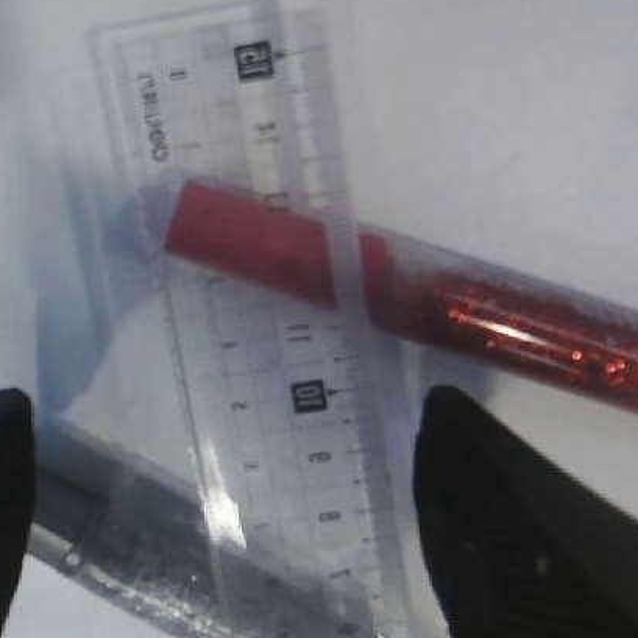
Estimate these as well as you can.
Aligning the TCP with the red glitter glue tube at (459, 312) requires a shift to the right.
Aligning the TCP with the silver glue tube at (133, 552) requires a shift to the left.
